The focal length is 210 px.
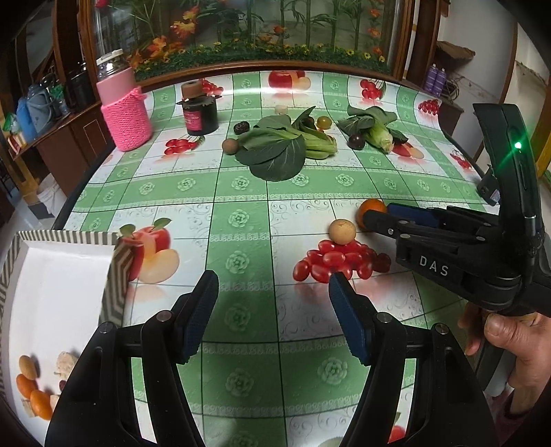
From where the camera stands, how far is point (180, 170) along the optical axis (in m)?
0.259

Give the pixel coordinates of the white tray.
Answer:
[65, 241]

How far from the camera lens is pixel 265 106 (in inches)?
15.15

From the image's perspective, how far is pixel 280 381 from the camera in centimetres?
12.2

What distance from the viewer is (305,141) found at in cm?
25.4

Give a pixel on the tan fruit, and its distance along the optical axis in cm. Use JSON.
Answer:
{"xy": [342, 231], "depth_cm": 17.7}

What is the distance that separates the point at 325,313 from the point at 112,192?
305mm

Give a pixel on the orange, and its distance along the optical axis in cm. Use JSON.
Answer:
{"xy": [371, 204], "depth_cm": 18.7}

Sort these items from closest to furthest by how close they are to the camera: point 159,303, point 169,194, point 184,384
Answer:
point 184,384 < point 159,303 < point 169,194

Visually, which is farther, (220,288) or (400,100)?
(400,100)

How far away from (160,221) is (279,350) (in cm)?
17.4

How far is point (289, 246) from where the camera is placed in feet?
0.627

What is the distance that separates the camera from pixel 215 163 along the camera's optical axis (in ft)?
0.872

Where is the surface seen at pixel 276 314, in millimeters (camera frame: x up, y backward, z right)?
(-69, -154, 2)

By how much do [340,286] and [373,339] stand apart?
36 mm

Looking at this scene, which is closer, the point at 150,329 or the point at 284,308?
the point at 150,329

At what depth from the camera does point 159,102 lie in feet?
1.253

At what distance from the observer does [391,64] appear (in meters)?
0.879

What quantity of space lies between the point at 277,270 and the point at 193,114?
27.1 centimetres

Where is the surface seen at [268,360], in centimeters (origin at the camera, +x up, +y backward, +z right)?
(-9.8, -13.1, -0.4)
